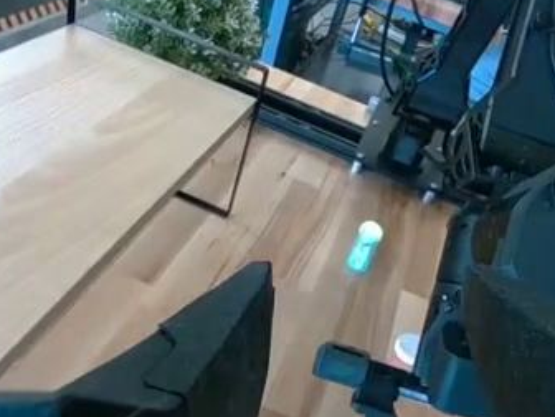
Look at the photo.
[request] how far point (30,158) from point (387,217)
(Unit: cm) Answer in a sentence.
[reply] The distance separating point (30,158) and point (387,217) is roughly 42.1 cm.
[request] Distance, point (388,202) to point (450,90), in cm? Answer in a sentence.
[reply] The estimated distance from point (450,90) to point (388,202) is 16.4 cm.
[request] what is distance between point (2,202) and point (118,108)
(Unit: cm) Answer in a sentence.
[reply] The distance from point (2,202) to point (118,108) is 13.3 cm.
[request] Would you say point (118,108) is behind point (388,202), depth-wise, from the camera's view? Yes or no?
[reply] no
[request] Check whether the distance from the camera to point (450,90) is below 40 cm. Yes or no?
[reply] no
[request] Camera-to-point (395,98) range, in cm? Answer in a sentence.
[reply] Seen from the camera, point (395,98) lies at a depth of 70.2 cm.
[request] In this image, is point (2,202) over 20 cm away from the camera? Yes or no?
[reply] yes
